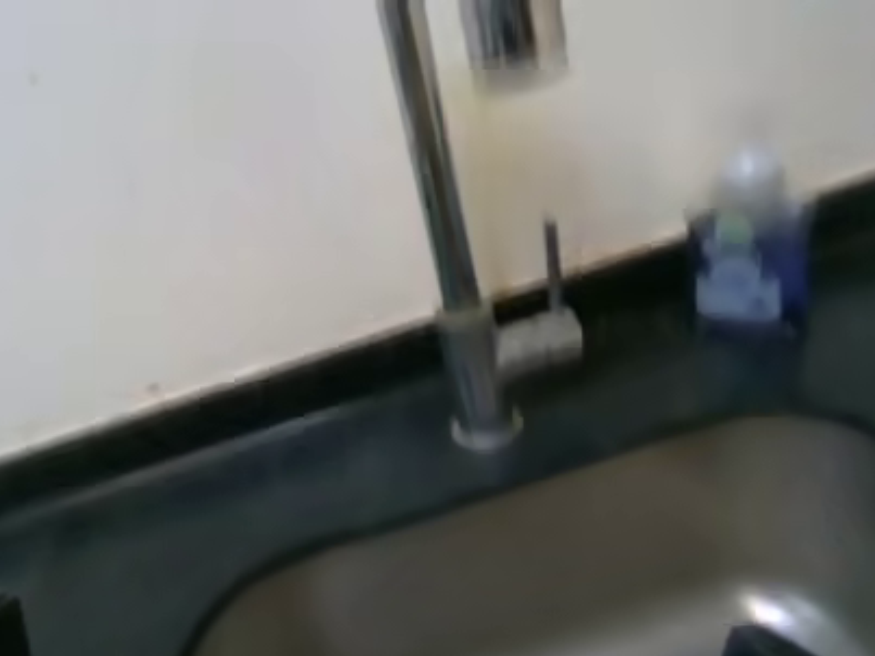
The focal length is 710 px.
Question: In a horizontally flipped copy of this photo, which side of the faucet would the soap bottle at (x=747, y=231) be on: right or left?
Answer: left

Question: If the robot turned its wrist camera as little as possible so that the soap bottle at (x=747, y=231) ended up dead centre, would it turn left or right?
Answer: right

